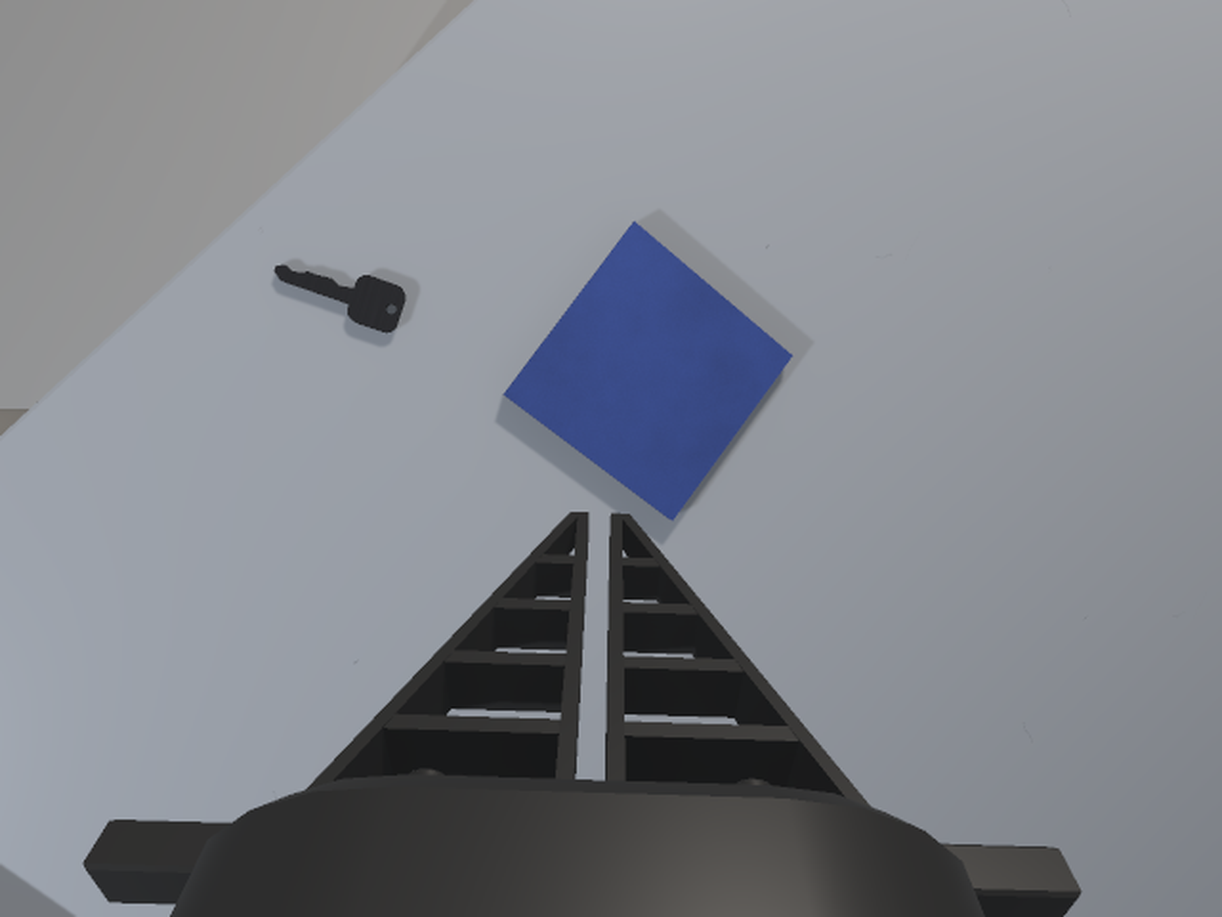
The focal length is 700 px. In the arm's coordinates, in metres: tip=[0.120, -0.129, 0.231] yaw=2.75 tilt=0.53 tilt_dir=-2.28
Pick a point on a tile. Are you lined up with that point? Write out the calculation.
Tile: pixel (650, 373)
Where the gripper would land: (535, 464)
Error right in the picture ≈ 0.046 m
Error up in the picture ≈ 0.040 m
Picture right, in the arm's axes = (cos(yaw), sin(yaw)) = (cos(2.75), sin(2.75)) = (-0.924, 0.382)
Picture up, in the arm's axes = (-sin(yaw), cos(yaw)) = (-0.382, -0.924)
Move = error right * picture right + error up * picture up = 0.046 * (-0.924, 0.382) + 0.040 * (-0.382, -0.924) = (-0.058, -0.019) m
New position = tip + move = (0.120, -0.129) + (-0.058, -0.019) = (0.062, -0.148) m
Length of the move = sqrt((-0.058)^2 + (-0.019)^2) = 0.061 m
Lined up (within 0.02 m)? 0.061 >= 0.02, so no
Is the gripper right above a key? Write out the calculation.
Key: pixel (359, 297)
Where the gripper would land: (535, 464)
Error right in the picture ≈ -0.071 m
Error up in the picture ≈ 0.064 m
Picture right, in the arm's axes = (cos(yaw), sin(yaw)) = (cos(2.75), sin(2.75)) = (-0.924, 0.382)
Picture up, in the arm's axes = (-sin(yaw), cos(yaw)) = (-0.382, -0.924)
Move = error right * picture right + error up * picture up = -0.071 * (-0.924, 0.382) + 0.064 * (-0.382, -0.924) = (0.041, -0.086) m
New position = tip + move = (0.120, -0.129) + (0.041, -0.086) = (0.161, -0.215) m
Length of the move = sqrt(0.041^2 + (-0.086)^2) = 0.095 m
Lined up (within 0.02 m)? 0.095 >= 0.02, so no
